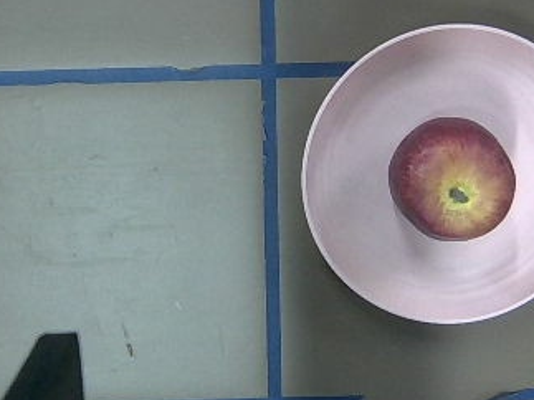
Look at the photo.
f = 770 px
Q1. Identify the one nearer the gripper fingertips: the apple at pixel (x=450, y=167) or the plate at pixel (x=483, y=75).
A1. apple

